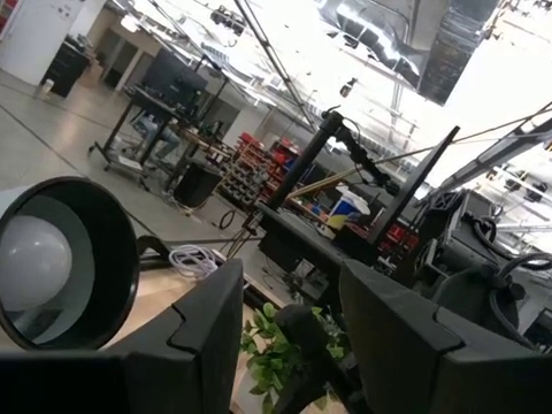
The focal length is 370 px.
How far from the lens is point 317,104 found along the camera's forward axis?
4689mm

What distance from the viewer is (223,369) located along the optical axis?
0.074 meters

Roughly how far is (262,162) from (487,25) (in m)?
2.670

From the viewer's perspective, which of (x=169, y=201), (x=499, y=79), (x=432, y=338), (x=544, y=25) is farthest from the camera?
(x=169, y=201)

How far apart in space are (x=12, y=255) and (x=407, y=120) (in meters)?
4.923

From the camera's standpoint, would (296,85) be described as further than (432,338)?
Yes

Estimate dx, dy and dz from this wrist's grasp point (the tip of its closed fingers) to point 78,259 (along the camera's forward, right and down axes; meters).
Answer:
(0.165, -0.155, 0.020)

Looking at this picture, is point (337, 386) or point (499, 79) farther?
point (499, 79)

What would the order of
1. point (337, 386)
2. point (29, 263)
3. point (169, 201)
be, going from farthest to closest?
point (169, 201), point (337, 386), point (29, 263)

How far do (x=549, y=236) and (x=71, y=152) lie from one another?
5.132 meters

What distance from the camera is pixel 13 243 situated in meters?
0.196

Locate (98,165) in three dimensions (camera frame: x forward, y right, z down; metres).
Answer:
(3.566, -1.743, -0.411)

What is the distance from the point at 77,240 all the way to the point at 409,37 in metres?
3.879

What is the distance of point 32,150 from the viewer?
293.0cm

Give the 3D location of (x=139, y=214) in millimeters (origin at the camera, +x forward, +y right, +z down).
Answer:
(3171, -1182, 65)

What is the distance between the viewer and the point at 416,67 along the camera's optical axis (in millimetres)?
3664

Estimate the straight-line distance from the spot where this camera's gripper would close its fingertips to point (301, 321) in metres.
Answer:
0.257

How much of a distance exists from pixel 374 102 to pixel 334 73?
60.9cm

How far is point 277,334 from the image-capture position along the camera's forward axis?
0.450m

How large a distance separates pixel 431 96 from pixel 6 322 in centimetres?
418.1

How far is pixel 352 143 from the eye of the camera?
4.213ft

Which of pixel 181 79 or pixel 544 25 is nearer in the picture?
pixel 544 25

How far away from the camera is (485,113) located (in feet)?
12.157

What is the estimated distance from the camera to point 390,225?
1.244m

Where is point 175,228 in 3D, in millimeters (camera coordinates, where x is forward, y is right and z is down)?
(3354, -919, 194)

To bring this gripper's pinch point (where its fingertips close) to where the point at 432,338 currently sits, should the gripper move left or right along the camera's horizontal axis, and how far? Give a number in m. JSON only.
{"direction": "right", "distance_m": 0.021}

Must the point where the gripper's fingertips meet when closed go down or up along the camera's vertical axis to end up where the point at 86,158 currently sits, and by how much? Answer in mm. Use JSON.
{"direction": "up", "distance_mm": 494}
